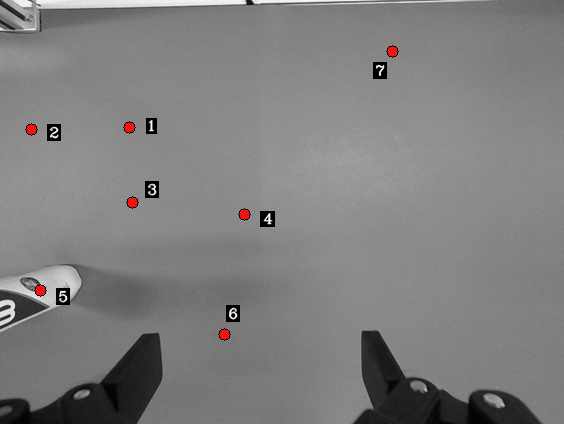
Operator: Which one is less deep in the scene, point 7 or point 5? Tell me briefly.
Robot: Point 5, it seems.
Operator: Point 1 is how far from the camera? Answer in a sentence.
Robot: It's roughly 62.3 cm from the lens.
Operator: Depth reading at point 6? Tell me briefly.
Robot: Close to 63.6 cm.
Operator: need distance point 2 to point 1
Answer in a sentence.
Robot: The distance is about 18.8 cm.
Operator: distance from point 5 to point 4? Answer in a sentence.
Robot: The distance is about 33.5 cm.
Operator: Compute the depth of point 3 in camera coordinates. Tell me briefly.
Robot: Depth: 63.0 cm.
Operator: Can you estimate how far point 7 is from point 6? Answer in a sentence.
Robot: The distance is about 59.7 cm.
